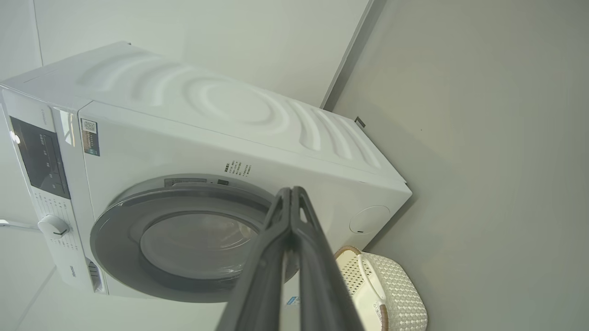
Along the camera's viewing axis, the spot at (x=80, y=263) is 42.2 cm out.
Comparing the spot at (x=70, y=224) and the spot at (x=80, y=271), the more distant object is the spot at (x=80, y=271).
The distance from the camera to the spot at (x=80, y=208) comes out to 35.6 cm.
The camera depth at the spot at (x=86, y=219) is 36.8 cm.
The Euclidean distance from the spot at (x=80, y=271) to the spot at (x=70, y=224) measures 13.8 cm.
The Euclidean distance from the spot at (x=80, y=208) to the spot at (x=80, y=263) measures 15.5 cm.
